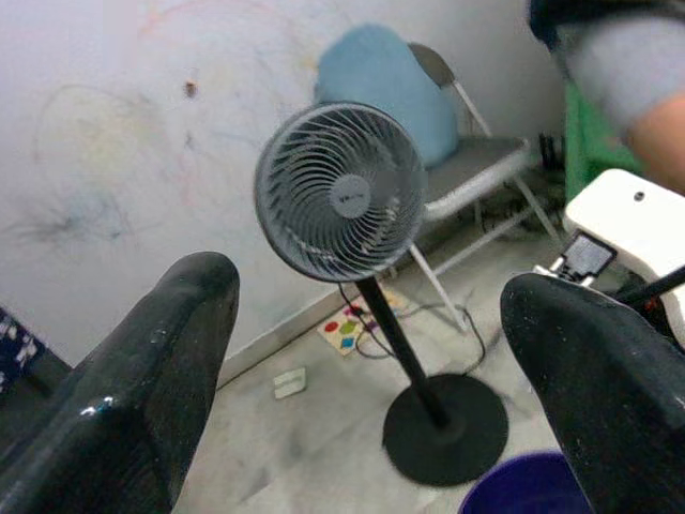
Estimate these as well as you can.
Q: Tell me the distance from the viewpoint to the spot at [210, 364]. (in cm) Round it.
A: Somewhere near 9 cm.
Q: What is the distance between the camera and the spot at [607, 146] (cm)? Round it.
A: The spot at [607, 146] sits about 94 cm away.
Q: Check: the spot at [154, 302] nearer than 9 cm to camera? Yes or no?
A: Yes
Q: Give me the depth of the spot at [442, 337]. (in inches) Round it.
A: I'd say 47 in.
